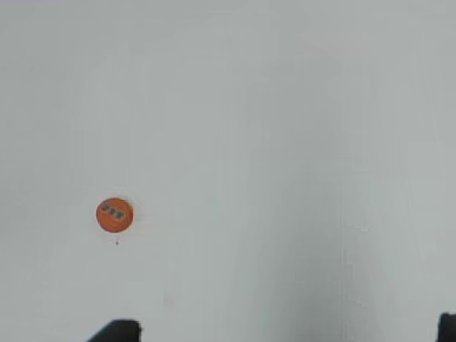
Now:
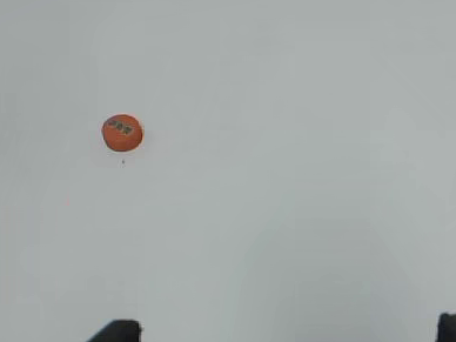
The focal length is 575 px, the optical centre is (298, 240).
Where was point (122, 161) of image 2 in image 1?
[117, 241]
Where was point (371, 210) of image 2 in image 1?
[337, 291]
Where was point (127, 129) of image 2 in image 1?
[119, 214]
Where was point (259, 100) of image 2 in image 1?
[238, 175]
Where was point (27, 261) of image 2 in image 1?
out of view
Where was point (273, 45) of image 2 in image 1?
[251, 112]
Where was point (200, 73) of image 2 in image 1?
[184, 145]
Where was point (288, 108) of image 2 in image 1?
[265, 184]
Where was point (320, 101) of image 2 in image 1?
[294, 176]
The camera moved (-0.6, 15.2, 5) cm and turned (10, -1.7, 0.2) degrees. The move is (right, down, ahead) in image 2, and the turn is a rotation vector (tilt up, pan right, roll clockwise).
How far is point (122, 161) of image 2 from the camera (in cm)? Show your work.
Same point in image 1: (117, 241)
Lens distortion: small
Without the rotation = (117, 241) rotated by (-10, 1.7, -0.2) degrees = (133, 343)
Shift in y = 343 - 161 = 182 px
Pixels from centre = 343 - 240 = 103 px
Depth = (focal length * move down - pixels from centre * move ahead) / shift = (575 * 15.2 - 103 * 5) / 182 = (8740 - 515) / 182 = 8225 / 182 = 45.2 cm
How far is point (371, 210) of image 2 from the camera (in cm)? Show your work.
Same point in image 1: (337, 291)
Lens distortion: small
Without the rotation = (337, 291) rotated by (-10, 1.7, -0.2) degrees = (356, 395)
Shift in y = 395 - 210 = 185 px
Pixels from centre = 395 - 240 = 155 px
Depth = (focal length * move down - pixels from centre * move ahead) / shift = (575 * 15.2 - 155 * 5) / 185 = (8740 - 775) / 185 = 7965 / 185 = 43.1 cm
